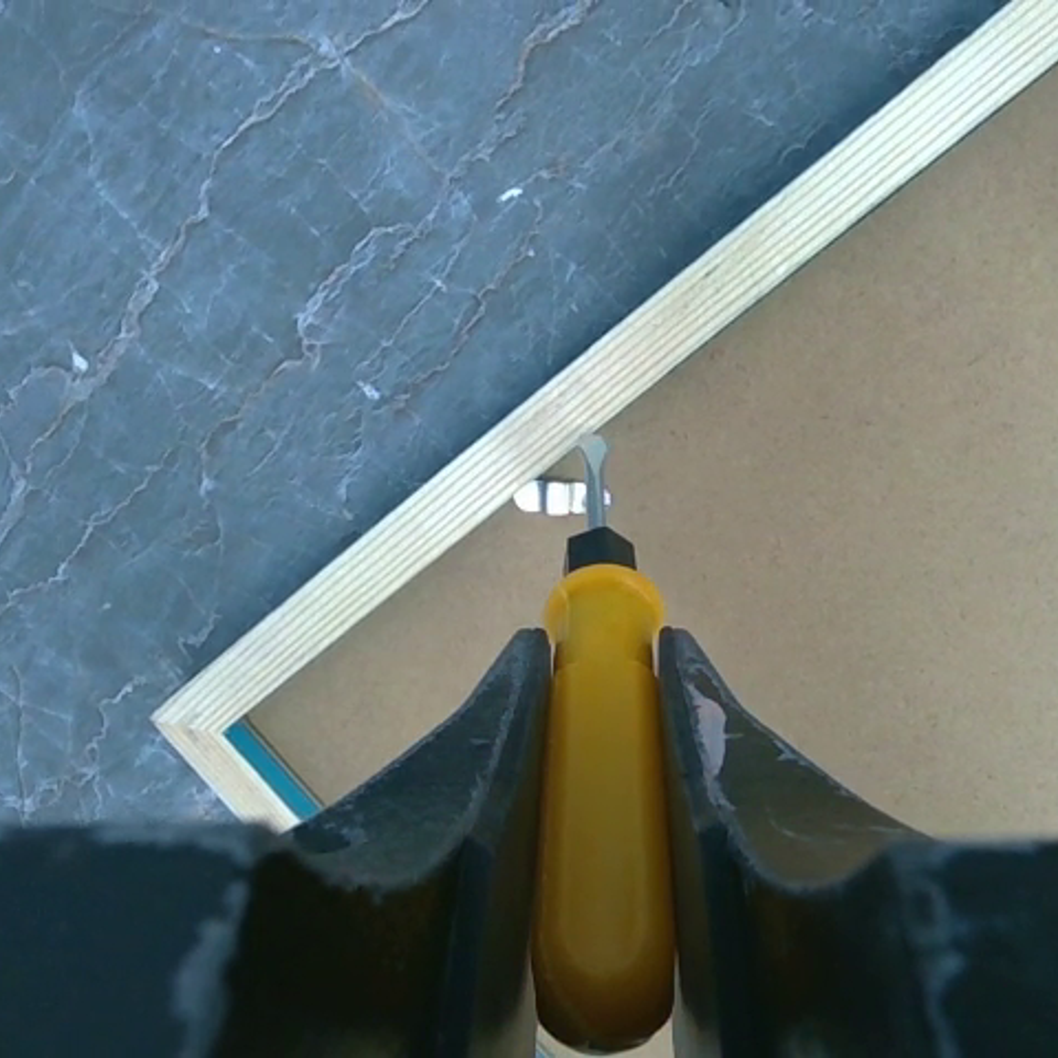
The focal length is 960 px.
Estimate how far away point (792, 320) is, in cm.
21.3
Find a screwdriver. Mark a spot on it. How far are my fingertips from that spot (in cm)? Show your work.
Where the fingertips would meet: pixel (604, 651), depth: about 14.9 cm
Screwdriver: pixel (631, 882), depth: about 4.0 cm
Forward = object depth - fingertip depth = 4.0 - 14.9 = -10.9 cm
Right of the fingertips: about 0.3 cm
Down from the fingertips: about -0.4 cm
Distance = sqrt(forward^2 + right^2 + down^2) = sqrt((-10.9)^2 + 0.3^2 + (-0.4)^2) = 10.9 cm
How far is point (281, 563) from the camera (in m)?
0.255
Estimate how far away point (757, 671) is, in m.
0.234
